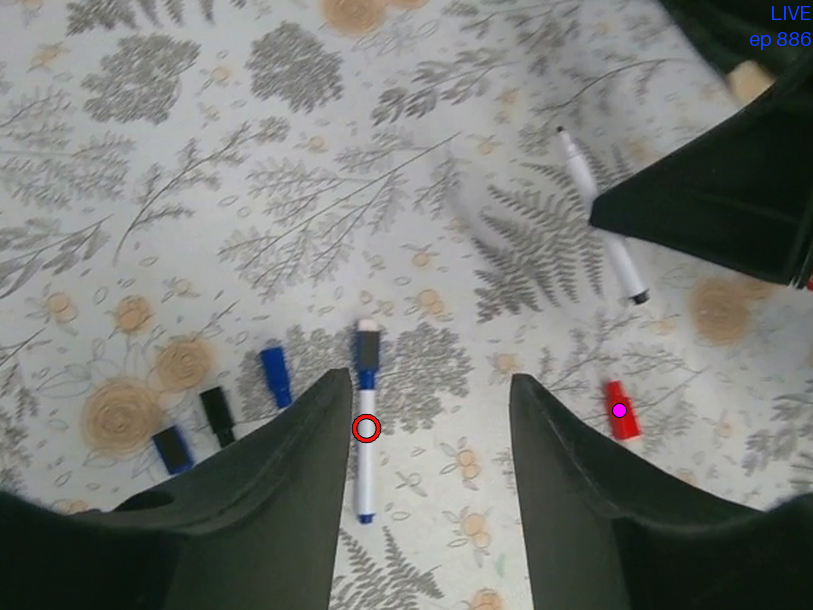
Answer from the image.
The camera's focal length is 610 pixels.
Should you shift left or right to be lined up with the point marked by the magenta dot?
Right.
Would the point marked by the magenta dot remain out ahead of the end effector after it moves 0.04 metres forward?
Yes.
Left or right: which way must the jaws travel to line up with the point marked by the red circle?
Left.
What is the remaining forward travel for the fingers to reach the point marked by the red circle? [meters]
0.082 metres.
